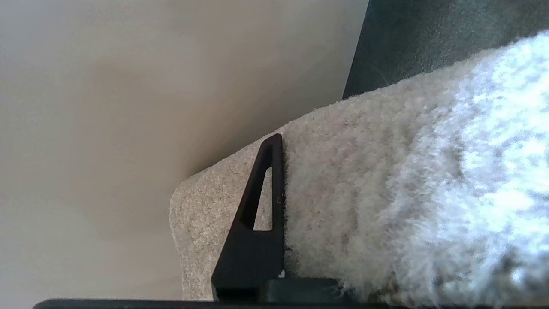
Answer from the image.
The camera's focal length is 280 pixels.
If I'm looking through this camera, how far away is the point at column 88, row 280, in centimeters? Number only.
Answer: 22.8
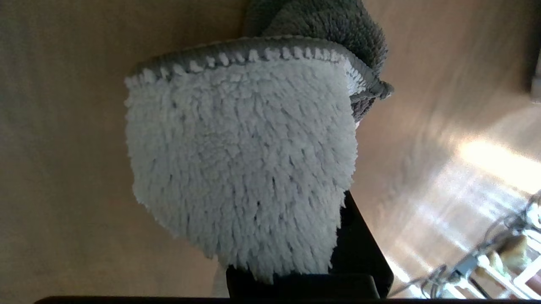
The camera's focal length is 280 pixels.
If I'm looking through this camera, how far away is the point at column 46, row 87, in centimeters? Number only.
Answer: 11.1
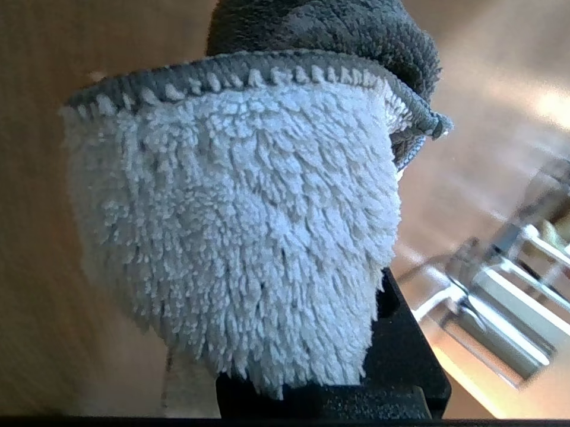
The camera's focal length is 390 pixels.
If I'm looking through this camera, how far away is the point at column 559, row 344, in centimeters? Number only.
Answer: 119.7
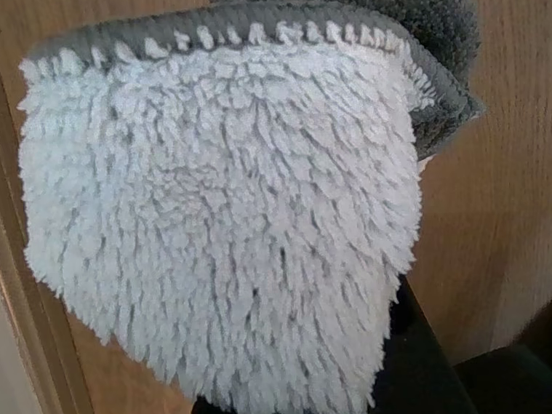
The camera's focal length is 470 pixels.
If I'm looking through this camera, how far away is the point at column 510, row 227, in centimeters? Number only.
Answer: 48.0
